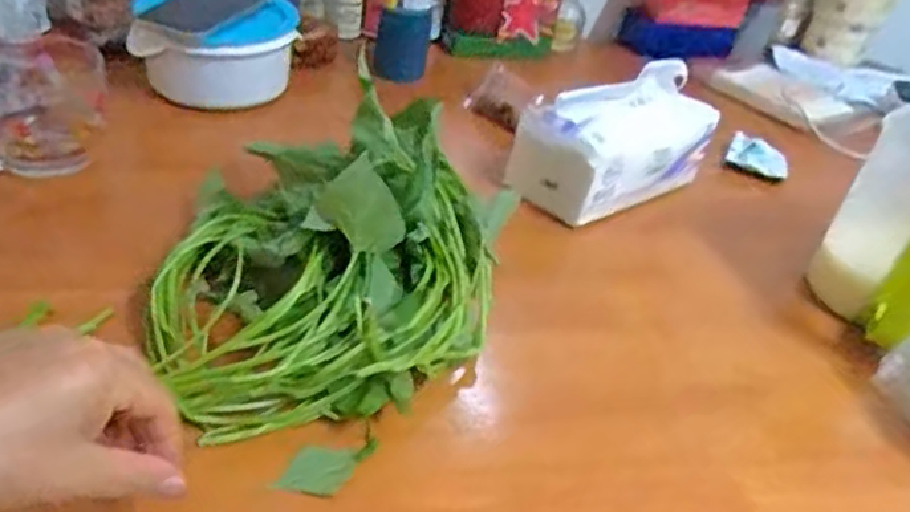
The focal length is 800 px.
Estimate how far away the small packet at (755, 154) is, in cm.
80.6
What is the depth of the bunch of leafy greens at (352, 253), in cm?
50.5
